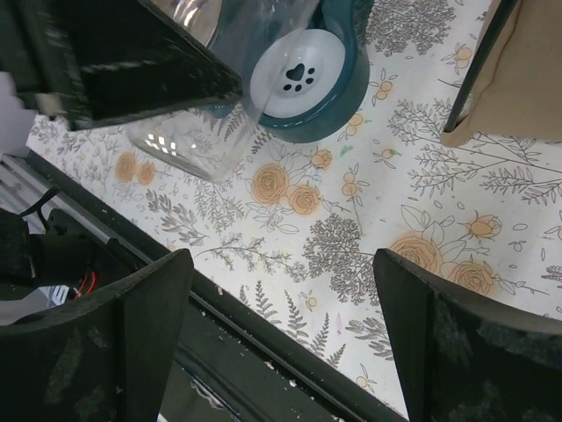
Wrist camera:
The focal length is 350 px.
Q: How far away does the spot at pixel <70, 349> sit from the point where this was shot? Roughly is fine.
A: 3 inches
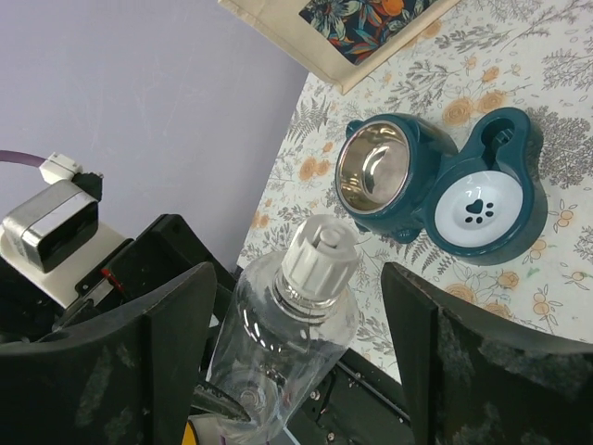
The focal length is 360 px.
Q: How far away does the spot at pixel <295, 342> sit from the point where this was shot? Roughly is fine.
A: 7 inches
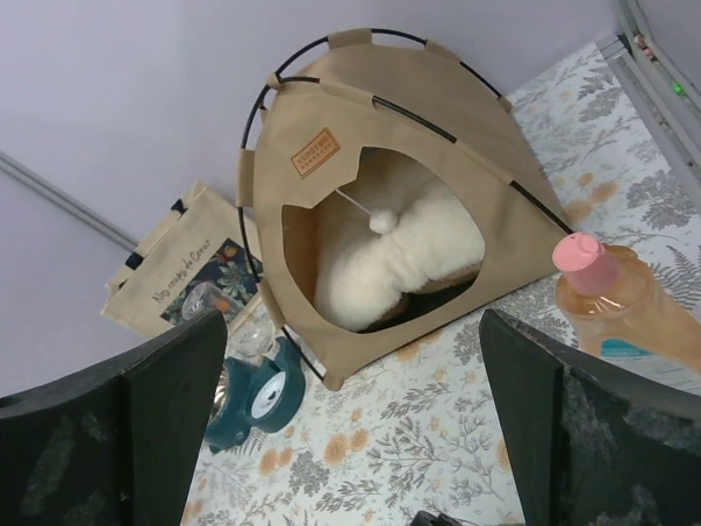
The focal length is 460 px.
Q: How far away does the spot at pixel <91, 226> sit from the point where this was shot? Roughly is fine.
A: 46 inches
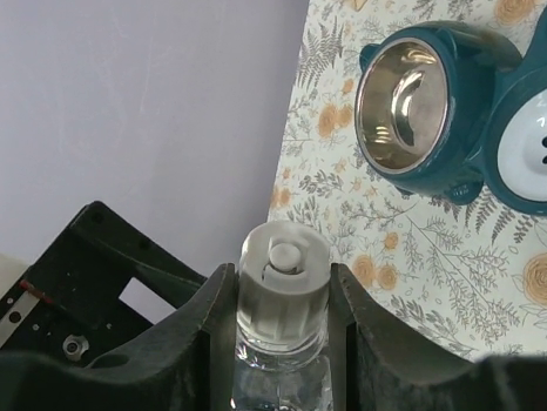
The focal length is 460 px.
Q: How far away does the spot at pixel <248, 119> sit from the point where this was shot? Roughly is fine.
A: 30 inches
